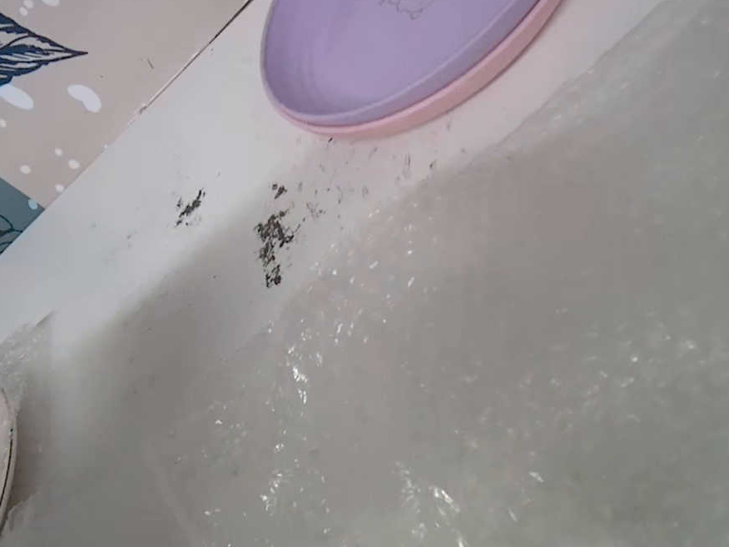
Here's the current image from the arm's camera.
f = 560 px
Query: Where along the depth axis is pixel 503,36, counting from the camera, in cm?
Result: About 26 centimeters.
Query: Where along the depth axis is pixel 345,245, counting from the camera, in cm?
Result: About 30 centimeters.
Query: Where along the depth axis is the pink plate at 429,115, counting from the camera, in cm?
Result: About 29 centimeters.
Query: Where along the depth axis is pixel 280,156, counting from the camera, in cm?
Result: About 36 centimeters.
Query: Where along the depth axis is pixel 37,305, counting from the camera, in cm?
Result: About 45 centimeters.
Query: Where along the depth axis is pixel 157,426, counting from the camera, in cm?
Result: About 32 centimeters.
